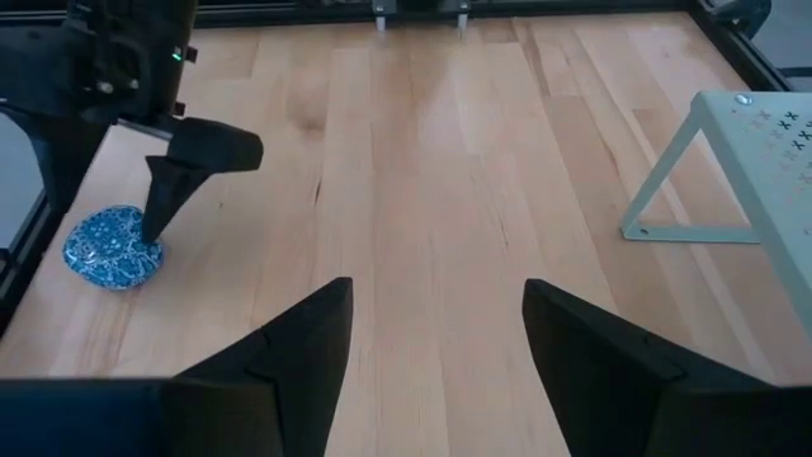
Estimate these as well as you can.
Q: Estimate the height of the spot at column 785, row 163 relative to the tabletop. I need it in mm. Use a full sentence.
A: Relative to the tabletop, the height of the spot at column 785, row 163 is 135 mm.
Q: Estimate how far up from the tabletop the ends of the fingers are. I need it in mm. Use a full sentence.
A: The tool tip's height over the tabletop is 198 mm.
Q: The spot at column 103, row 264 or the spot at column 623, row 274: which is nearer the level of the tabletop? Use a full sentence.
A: The one that's lower is the spot at column 623, row 274.
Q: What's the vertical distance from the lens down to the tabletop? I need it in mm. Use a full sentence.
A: The camera is 299 mm above the tabletop.
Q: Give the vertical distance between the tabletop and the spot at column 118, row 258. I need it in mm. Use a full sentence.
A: Measured up from the tabletop, the spot at column 118, row 258 is at 40 mm.
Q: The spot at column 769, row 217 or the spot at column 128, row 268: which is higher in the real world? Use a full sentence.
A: The one that's higher is the spot at column 769, row 217.
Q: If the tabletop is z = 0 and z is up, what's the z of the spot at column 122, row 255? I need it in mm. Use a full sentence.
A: The spot at column 122, row 255 is 41 mm above the tabletop.
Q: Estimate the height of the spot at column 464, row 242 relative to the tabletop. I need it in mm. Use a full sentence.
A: Relative to the tabletop, the height of the spot at column 464, row 242 is 0 mm.
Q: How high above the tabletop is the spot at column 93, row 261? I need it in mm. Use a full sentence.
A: Measured up from the tabletop, the spot at column 93, row 261 is at 41 mm.
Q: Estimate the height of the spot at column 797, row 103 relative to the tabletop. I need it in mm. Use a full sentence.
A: The spot at column 797, row 103 is 135 mm above the tabletop.
